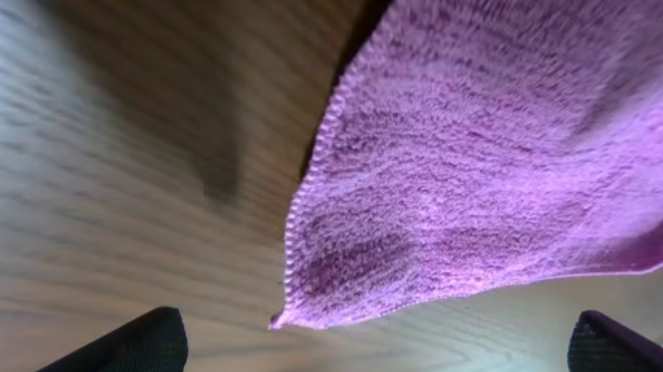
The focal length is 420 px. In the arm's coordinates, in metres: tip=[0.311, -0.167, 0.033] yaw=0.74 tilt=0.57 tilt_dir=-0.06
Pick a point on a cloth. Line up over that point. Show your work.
Cloth: pixel (553, 126)
Spot straight below the gripper: (321, 221)
Offset right in the image: about 0.075 m
Offset up in the image: about 0.009 m
Image right, in the arm's axes = (cos(yaw), sin(yaw)) = (cos(0.74), sin(0.74)) = (0.738, 0.674)
Image up, in the arm's axes = (-sin(yaw), cos(yaw)) = (-0.674, 0.738)
Move = offset right * image right + offset up * image up = 0.075 * (0.738, 0.674) + 0.009 * (-0.674, 0.738) = (0.049, 0.057) m
Goal = tip + move = (0.311, -0.167) + (0.049, 0.057) = (0.360, -0.110) m
Length of the move = sqrt(0.049^2 + 0.057^2) = 0.075 m
Lined up already (within 0.02 m)? 0.075 >= 0.02, so no
